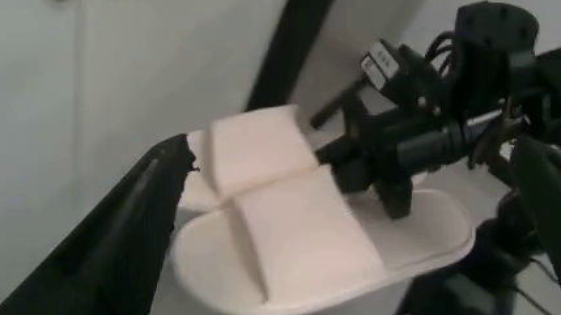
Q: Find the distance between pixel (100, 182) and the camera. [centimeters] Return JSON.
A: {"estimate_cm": 26.0}
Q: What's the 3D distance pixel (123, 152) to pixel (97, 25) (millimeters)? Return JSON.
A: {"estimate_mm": 87}
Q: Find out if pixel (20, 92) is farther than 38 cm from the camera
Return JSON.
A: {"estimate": false}
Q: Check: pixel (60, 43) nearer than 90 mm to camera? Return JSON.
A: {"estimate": false}
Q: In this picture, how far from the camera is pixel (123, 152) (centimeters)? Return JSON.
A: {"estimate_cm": 26.8}
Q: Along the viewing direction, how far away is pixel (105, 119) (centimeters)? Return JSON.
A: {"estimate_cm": 23.9}
